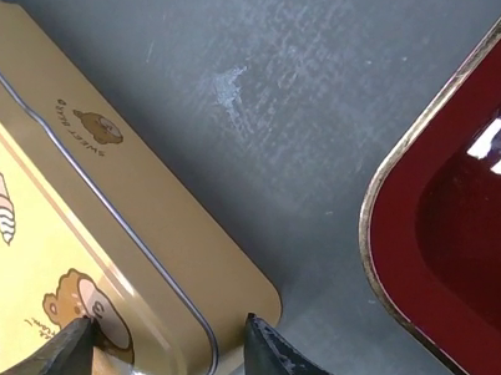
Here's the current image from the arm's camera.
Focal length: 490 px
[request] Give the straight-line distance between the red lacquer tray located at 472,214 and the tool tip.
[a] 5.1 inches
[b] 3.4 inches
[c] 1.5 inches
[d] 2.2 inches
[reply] b
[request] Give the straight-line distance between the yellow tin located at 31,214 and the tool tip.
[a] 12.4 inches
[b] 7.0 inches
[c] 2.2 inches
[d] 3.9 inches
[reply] c
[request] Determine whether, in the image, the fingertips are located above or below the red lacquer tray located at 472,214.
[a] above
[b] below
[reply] b
